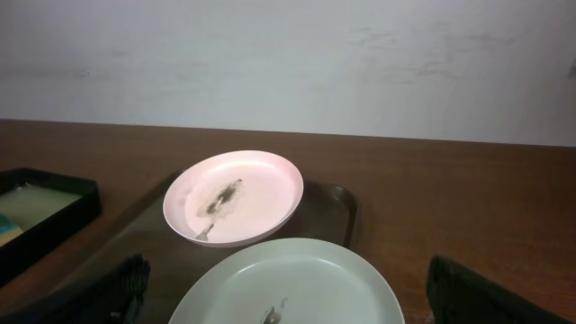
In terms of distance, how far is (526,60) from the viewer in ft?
1.637

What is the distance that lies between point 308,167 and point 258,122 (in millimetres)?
205

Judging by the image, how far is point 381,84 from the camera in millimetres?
568

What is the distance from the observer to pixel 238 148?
59.2 centimetres

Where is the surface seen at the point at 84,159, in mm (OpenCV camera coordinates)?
(-397, -2, 571)

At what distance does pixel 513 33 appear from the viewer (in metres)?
0.485

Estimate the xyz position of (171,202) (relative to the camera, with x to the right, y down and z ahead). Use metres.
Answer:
(-0.153, 0.055, 0.392)

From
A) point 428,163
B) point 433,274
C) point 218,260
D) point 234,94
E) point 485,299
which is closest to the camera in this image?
point 485,299

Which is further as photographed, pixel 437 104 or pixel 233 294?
pixel 437 104

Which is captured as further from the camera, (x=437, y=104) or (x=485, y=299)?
(x=437, y=104)

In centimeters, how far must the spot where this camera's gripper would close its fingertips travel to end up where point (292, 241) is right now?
21.8

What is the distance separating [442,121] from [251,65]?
0.401 m

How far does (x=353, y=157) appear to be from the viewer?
1.755ft

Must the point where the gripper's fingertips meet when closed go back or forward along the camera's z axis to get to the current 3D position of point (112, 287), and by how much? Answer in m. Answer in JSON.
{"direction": "back", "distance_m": 0.018}

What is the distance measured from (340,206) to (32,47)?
0.809 meters

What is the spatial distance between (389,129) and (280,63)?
0.261 metres

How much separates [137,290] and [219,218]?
0.298 meters

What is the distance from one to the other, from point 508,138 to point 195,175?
0.587m

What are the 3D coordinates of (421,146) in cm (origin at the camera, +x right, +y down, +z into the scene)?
(26.7, -2.9, 57.1)

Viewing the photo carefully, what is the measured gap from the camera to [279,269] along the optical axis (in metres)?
0.294

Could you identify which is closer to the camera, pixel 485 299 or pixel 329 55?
pixel 485 299

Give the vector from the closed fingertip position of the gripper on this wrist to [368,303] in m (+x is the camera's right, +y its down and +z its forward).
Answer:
(0.071, 0.087, 0.154)

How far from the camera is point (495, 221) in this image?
14.55 inches

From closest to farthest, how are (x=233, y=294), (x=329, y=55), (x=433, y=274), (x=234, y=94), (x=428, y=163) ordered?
(x=433, y=274) → (x=233, y=294) → (x=428, y=163) → (x=329, y=55) → (x=234, y=94)

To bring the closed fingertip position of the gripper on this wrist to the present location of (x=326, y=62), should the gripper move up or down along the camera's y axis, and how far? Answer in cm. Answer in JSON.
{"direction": "up", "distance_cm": 22.7}

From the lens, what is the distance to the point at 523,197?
16.22 inches

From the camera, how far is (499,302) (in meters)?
0.064
